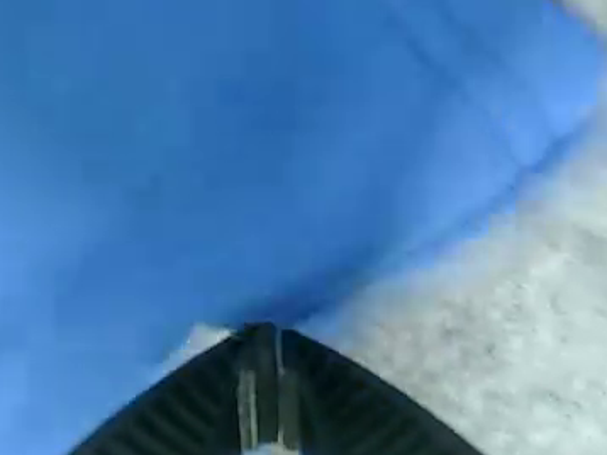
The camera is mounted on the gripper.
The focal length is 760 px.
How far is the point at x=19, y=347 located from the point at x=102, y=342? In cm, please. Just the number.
1.6

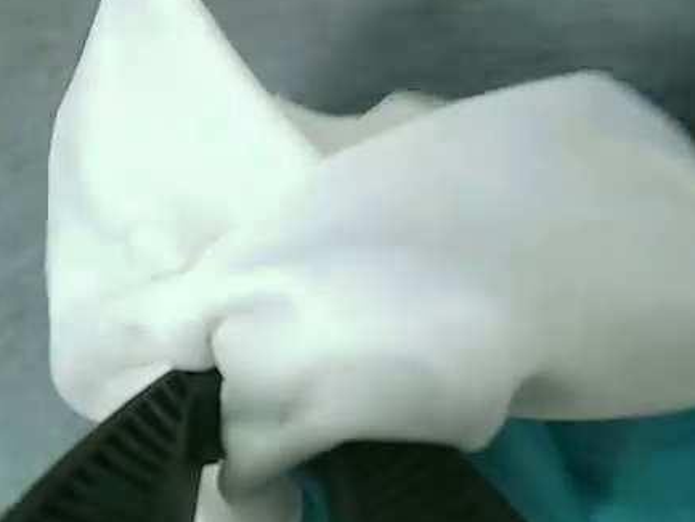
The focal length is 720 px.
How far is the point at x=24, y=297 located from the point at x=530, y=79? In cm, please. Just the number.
26.6

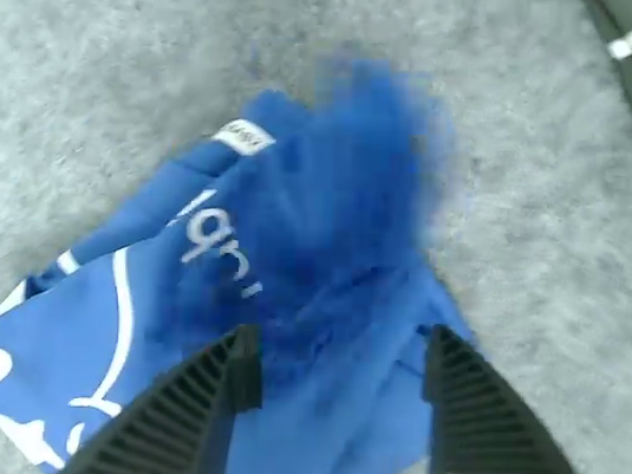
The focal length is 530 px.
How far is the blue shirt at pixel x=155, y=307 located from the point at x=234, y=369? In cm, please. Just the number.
5.8

